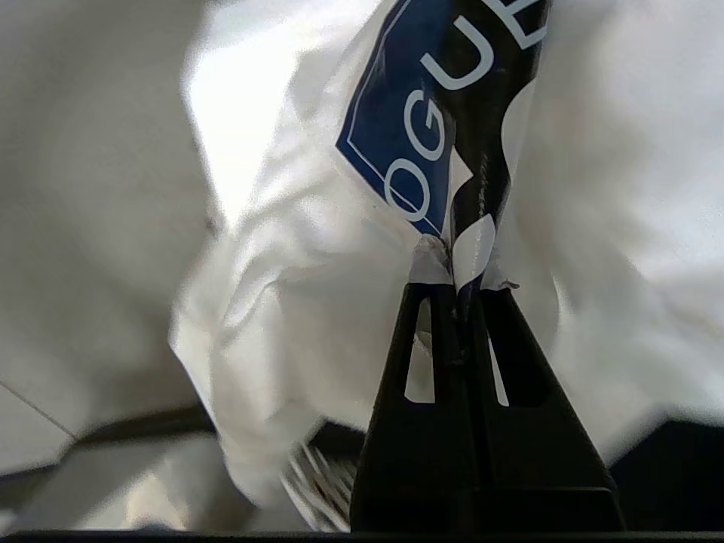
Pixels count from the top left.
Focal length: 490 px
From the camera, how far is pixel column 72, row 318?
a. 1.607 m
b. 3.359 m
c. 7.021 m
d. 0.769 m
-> d. 0.769 m
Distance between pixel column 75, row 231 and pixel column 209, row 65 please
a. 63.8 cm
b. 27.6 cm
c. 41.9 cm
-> a. 63.8 cm
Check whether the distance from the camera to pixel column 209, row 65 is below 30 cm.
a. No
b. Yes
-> b. Yes
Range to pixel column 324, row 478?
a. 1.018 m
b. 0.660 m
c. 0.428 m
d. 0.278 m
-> d. 0.278 m
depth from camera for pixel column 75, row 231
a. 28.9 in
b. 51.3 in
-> a. 28.9 in
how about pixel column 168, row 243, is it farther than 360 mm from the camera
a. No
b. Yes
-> b. Yes
